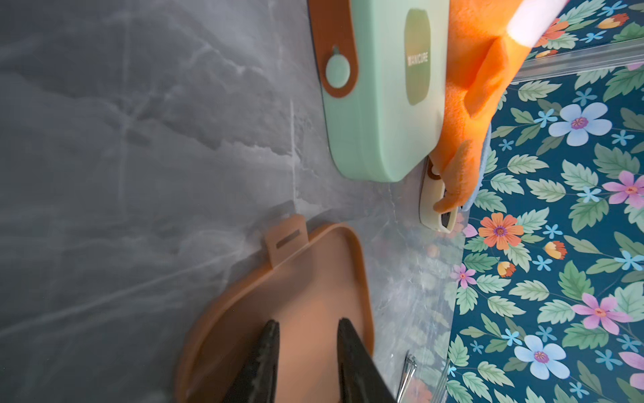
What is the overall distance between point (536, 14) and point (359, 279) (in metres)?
0.182

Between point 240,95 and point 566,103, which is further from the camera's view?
point 566,103

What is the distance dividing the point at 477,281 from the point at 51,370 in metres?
0.772

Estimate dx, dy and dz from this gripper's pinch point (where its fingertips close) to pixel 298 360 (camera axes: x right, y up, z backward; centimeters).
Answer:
(-0.7, -2.0, -1.2)

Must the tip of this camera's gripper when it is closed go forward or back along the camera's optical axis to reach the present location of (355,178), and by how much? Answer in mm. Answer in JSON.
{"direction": "forward", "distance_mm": 23}

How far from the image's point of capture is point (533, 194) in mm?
549

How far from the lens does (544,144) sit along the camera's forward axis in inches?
21.25

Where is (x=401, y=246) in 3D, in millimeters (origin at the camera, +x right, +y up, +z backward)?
(79, -37, -198)

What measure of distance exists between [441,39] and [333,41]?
0.091 m

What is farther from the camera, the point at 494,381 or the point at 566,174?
the point at 494,381

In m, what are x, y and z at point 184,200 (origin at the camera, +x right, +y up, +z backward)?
(-0.036, 0.000, -0.064)

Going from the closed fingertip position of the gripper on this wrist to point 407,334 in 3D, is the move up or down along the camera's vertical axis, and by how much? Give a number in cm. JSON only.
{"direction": "down", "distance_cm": 8.6}

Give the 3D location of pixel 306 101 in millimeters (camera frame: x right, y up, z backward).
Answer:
(-3, 39, -93)

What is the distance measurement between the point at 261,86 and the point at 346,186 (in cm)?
6.4

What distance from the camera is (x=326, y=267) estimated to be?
0.385 ft

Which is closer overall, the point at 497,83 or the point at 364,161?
the point at 364,161

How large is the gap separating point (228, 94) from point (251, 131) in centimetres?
1.2

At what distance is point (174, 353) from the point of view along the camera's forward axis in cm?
6.7

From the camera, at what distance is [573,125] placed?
0.510 metres

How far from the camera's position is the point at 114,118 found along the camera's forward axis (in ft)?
0.168

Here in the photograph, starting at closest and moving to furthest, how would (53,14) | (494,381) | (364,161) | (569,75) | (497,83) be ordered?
(53,14) < (364,161) < (497,83) < (569,75) < (494,381)

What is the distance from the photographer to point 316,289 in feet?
0.370

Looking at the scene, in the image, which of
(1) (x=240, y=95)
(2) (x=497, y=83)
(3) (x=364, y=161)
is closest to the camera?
(1) (x=240, y=95)

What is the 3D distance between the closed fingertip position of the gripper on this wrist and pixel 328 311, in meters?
0.030

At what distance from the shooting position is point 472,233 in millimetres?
621

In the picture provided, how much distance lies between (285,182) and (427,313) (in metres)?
0.304

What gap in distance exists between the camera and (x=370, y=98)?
3.63 inches
